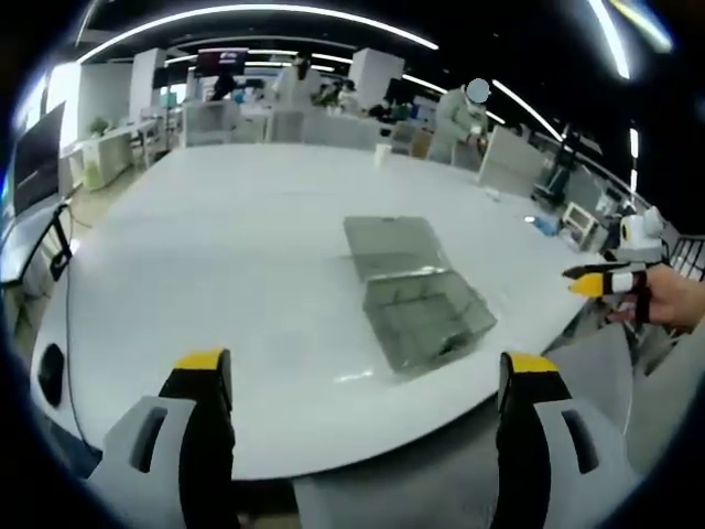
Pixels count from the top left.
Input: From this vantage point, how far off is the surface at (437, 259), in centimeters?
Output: 38.6 centimeters
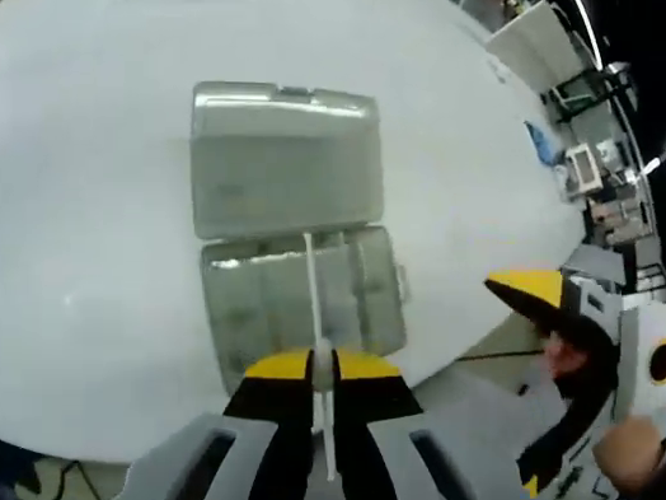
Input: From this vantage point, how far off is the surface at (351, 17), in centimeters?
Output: 35.5 centimeters
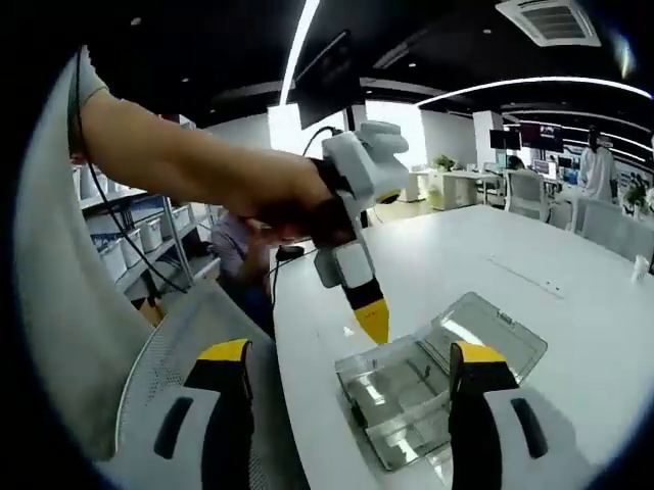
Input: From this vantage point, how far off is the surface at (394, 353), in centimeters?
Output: 27.6 centimeters
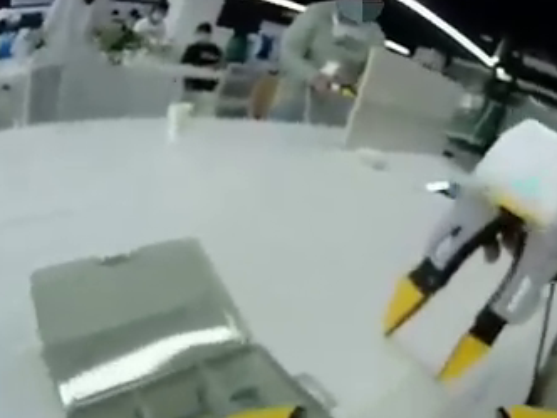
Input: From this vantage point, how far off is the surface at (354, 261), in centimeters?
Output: 50.2 centimeters
